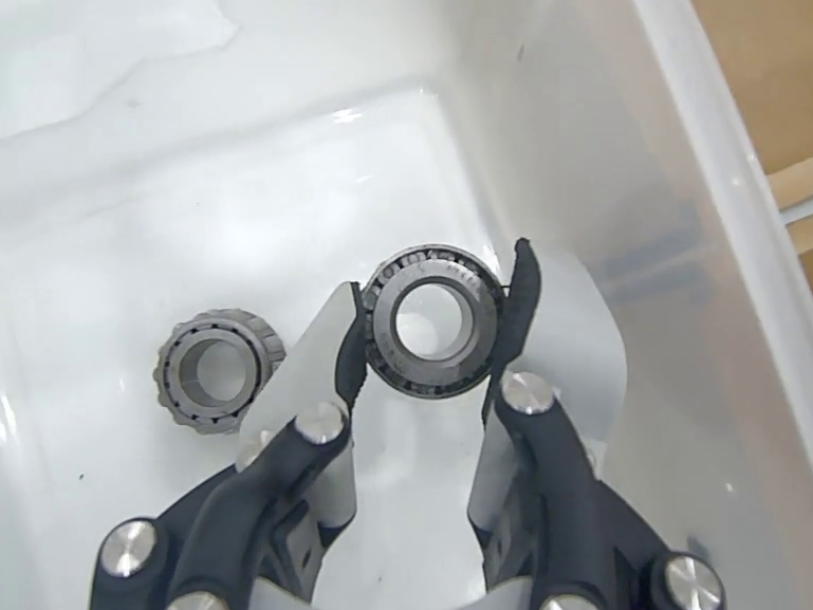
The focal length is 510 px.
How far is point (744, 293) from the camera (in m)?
0.078
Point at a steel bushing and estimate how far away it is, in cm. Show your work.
Location: (191, 404)
Edge pixels: (175, 421), (249, 313)
Size in pixels = sqrt((249 - 175)**2 + (421 - 313)**2) = 131 px
Actual size ~ 3.7 cm
Depth = focal length * actual size / size in pixels = 510 * 3.7 / 131 = 14.4 cm
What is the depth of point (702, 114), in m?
0.078
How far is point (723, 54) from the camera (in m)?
0.178
